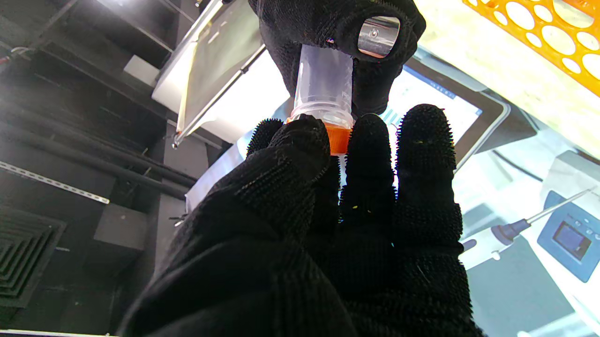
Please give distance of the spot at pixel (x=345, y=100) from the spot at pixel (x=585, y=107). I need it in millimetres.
399 millimetres
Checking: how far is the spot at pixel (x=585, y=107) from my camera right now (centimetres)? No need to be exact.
32 centimetres
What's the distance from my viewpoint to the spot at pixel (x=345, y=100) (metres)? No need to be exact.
0.12 metres
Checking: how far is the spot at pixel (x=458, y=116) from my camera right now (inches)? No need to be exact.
27 inches
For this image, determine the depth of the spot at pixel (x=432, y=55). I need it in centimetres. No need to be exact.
79 centimetres
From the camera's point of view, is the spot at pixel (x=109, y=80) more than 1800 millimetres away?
yes
